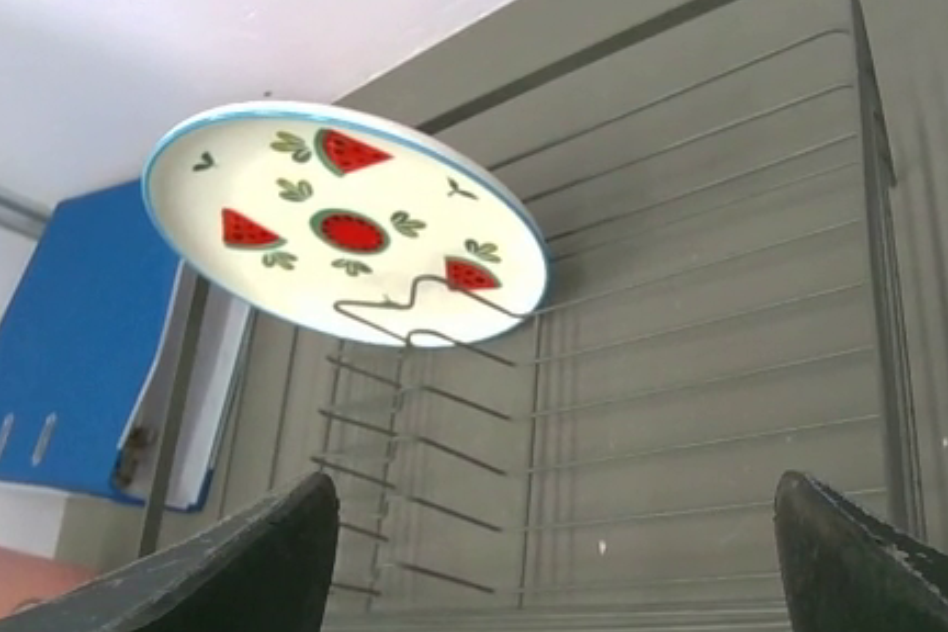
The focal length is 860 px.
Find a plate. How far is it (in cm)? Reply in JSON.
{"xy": [336, 218], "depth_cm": 44.1}
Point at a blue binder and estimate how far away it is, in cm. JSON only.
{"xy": [66, 398], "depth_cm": 67.0}
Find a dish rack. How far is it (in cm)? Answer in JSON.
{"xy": [556, 486], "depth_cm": 45.7}
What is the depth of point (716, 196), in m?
0.455
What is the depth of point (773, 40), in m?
0.468
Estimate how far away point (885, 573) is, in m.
0.099
